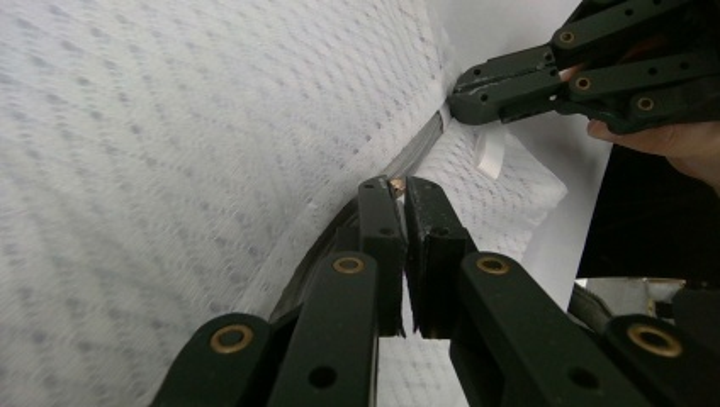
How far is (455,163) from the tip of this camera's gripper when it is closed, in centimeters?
5.2

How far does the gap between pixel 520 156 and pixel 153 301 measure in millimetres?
155

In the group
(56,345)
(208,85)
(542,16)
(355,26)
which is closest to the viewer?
(56,345)

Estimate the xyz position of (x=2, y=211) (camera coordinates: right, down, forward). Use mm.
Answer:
(-68, 1, 70)

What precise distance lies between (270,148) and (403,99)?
0.204 ft

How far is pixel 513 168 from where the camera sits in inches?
6.48

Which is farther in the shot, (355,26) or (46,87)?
(355,26)

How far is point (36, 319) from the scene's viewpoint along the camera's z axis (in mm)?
71

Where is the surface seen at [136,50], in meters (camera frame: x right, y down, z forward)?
(-0.053, -0.037, 0.087)

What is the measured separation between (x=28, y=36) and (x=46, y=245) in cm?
4.3

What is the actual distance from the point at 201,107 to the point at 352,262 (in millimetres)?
58

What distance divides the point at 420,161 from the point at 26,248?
11.8 centimetres

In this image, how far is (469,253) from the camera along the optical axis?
8.1cm

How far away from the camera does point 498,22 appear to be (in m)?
0.203

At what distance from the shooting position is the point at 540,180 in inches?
6.69

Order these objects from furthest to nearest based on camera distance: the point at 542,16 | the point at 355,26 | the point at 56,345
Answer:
the point at 542,16 → the point at 355,26 → the point at 56,345

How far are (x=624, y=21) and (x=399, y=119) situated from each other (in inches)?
3.63

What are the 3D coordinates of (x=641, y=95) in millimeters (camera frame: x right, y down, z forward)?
(103, -40, 133)

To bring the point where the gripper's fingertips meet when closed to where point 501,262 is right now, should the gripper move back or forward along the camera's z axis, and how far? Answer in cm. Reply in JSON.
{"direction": "back", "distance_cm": 3.9}

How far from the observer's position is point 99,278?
78 millimetres

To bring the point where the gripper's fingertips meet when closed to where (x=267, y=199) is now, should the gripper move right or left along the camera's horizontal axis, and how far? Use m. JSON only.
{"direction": "left", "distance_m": 0.036}

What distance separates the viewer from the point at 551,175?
0.577 ft

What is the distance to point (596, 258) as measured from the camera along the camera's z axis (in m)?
0.405

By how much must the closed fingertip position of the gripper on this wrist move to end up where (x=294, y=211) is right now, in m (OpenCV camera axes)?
(-0.029, 0.000, -0.003)

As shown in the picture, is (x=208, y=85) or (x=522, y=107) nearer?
(x=208, y=85)

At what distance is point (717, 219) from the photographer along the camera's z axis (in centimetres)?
32.0

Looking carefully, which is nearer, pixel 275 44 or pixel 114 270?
pixel 114 270
